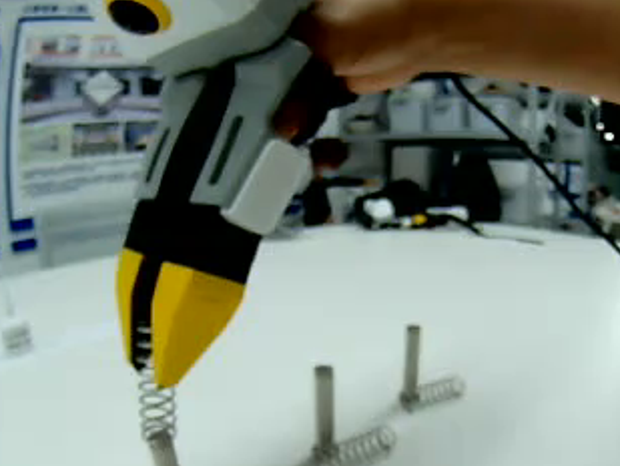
(1) Work out how far the point at (348, 113) is from the camera's viewpoint. In centimeters, please.
Solution: 313.7 centimetres
(2) The point at (299, 248): more than 40 centimetres from the lens or not? Return a boolean.
Solution: true
(3) The point at (340, 244) vs the point at (281, 131), which is nearer the lens?
Solution: the point at (281, 131)
(4) How far is the point at (494, 229) from where the picture was taken, in centimeters?
Solution: 152.3 centimetres
(5) As seen in the photo, which lies farther from the camera: the point at (422, 420) or the point at (388, 31)?
Solution: the point at (422, 420)
(6) what is distance between the point at (494, 229) and the point at (281, 131)
In centimeters, please.
Solution: 155.3 centimetres
